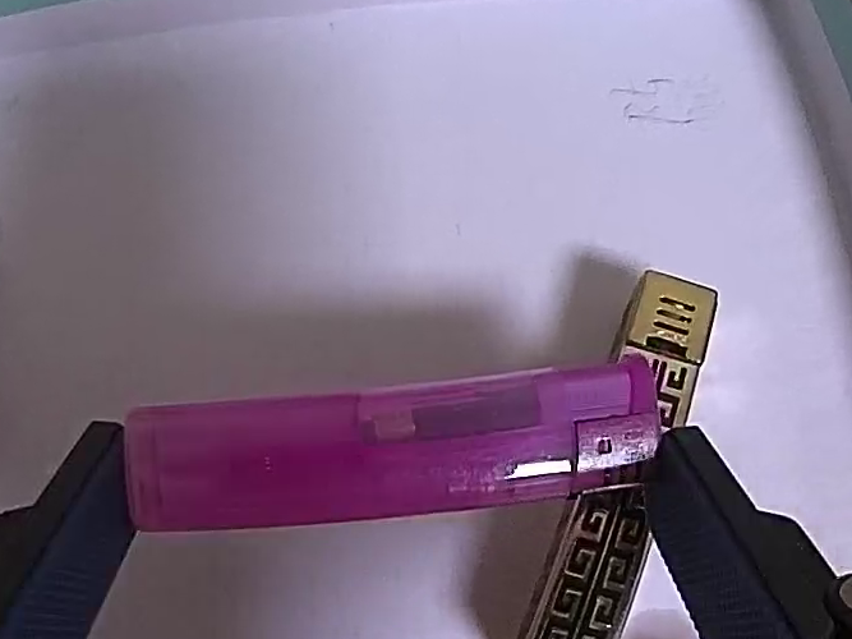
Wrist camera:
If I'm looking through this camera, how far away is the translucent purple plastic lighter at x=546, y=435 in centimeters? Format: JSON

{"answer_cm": 10.7}

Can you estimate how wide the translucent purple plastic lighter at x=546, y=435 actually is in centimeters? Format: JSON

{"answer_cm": 1.8}

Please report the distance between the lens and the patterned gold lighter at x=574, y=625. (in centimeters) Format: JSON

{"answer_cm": 11.5}

